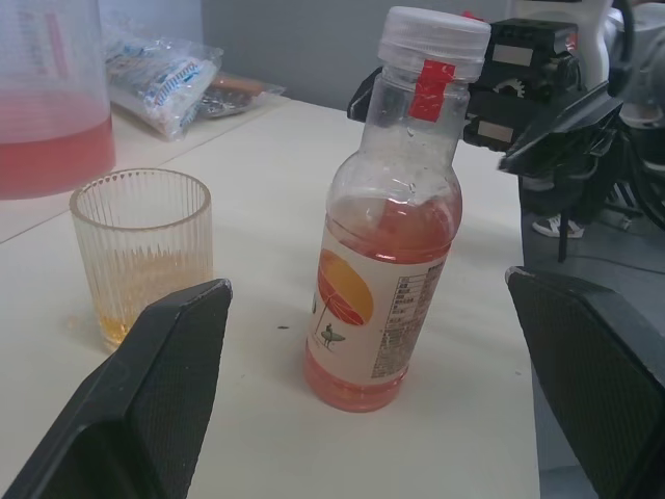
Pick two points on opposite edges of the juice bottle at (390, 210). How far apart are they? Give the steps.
True size ≈ 5.9 cm
Endpoints: (327, 201), (459, 221)
Size in the image = sqrt((459 - 327)^2 + (221 - 201)^2) = 134 px
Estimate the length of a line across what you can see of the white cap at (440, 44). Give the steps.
True size ≈ 3.8 cm
Endpoints: (384, 33), (485, 53)
Size in the image = sqrt((485 - 384)^2 + (53 - 33)^2) = 103 px
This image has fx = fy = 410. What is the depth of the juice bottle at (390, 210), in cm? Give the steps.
Distance from the camera = focal length * true size / size in the image = 410 * 5.9 / 134 = 18.1 cm
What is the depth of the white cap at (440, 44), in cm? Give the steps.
Distance from the camera = focal length * true size / size in the image = 410 * 3.8 / 103 = 15.1 cm
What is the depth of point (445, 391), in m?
0.250
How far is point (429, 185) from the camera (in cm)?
17.1
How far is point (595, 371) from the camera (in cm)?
6.8
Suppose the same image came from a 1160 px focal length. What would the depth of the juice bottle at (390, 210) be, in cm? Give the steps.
Distance from the camera = focal length * true size / size in the image = 1160 * 5.9 / 134 = 51.1 cm
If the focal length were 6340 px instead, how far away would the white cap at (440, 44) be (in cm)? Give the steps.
Distance from the camera = focal length * true size / size in the image = 6340 * 3.8 / 103 = 233.9 cm
